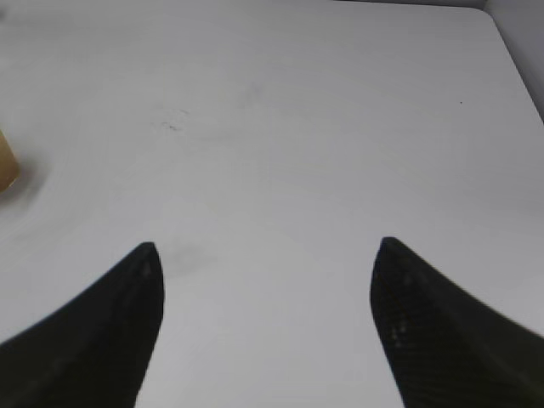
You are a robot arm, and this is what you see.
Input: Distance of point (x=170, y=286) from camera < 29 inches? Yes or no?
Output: yes
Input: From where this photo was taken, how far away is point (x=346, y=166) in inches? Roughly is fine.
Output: 17
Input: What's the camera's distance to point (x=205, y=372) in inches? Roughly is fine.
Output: 12
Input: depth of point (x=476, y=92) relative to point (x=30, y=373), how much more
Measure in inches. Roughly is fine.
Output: 17
